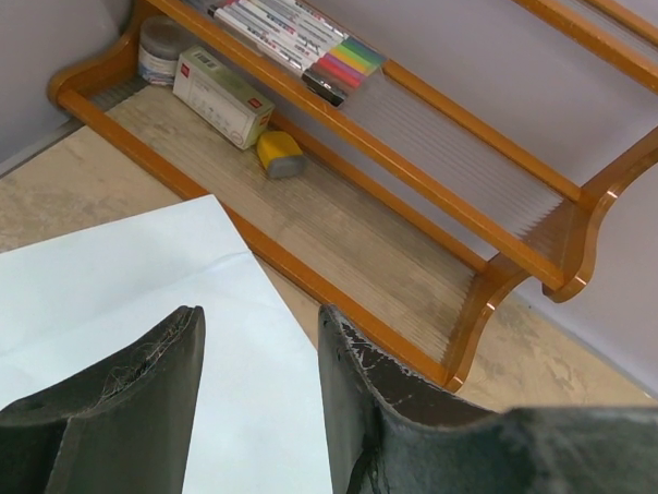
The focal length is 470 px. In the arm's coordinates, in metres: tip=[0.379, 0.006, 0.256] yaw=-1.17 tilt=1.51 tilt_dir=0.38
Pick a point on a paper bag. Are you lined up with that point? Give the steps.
Paper bag: at (33, 287)
Where the gripper would land if it went straight down: (143, 470)
Offset right in the picture ≈ -0.089 m
Offset up in the picture ≈ 0.067 m
Picture right, in the arm's axes = (cos(yaw), sin(yaw)) = (cos(-1.17), sin(-1.17)) = (0.390, -0.921)
Picture up, in the arm's axes = (-sin(yaw), cos(yaw)) = (0.921, 0.390)
Move = offset right × picture right + offset up × picture up = -0.089 × (0.390, -0.921) + 0.067 × (0.921, 0.390) = (0.027, 0.108) m
Target = tip + move = (0.379, 0.006) + (0.027, 0.108) = (0.406, 0.114) m
Length of the move = √(0.027² + 0.108²) = 0.111 m
Lined up (within 0.02 m)? 0.111 ≥ 0.02, so no
